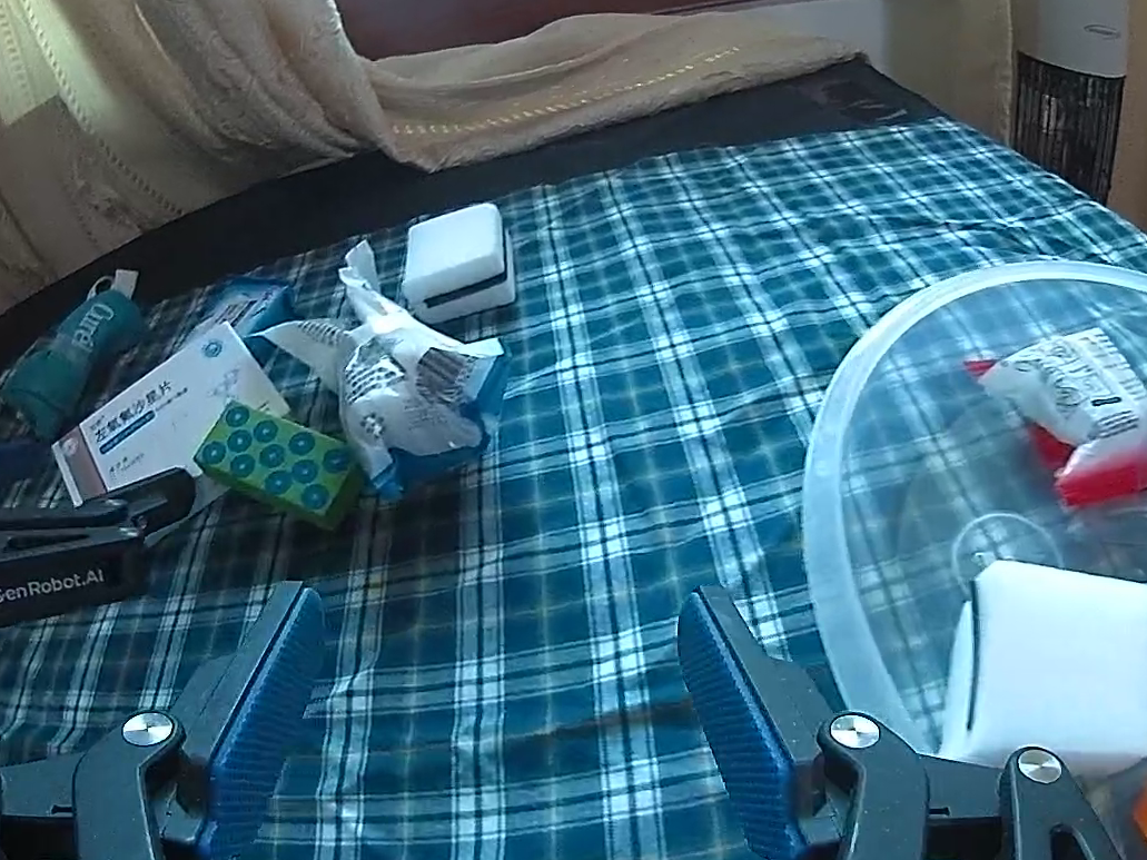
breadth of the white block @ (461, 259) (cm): 4.8
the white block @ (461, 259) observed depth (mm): 294
